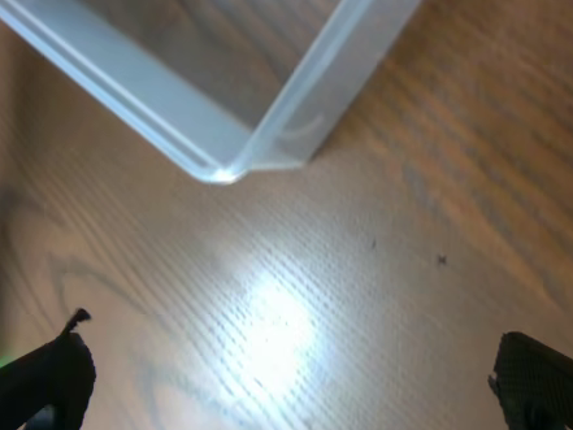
Prompt: Camera distance of point x=257, y=257?
Response: 273mm

Prompt: How much further away from here is point x=50, y=77 than point x=406, y=383?
Response: 93mm

Prompt: Please report the distance between the lens and point x=413, y=5.
Response: 229mm

Prompt: What's the distance to point x=267, y=285 from the camera position?
Response: 272mm

Prompt: I want to know how far point x=82, y=107 is from the camera.
Response: 323mm

